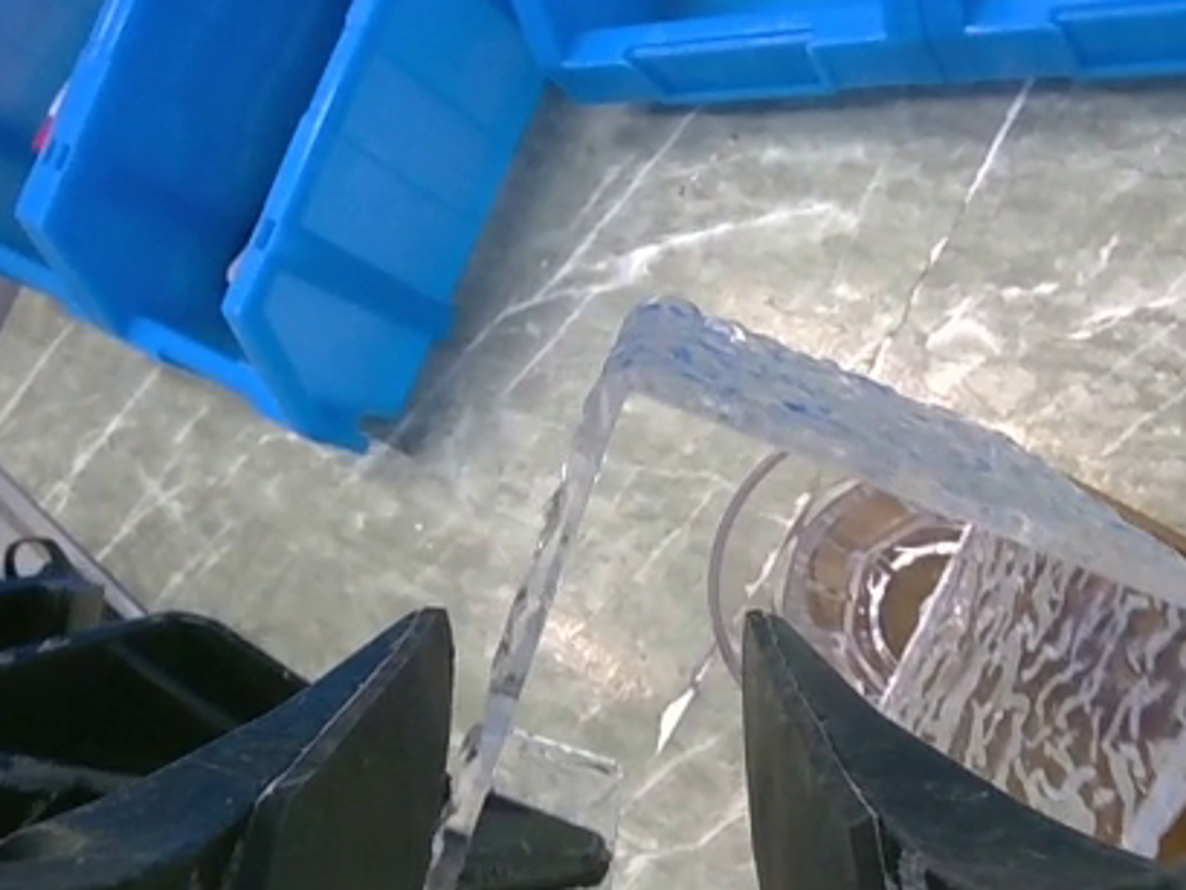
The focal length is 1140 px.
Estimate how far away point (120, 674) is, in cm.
16.1
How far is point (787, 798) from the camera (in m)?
0.103
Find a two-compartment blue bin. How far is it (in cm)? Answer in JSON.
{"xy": [363, 44], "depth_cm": 41.3}
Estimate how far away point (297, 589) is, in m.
0.529
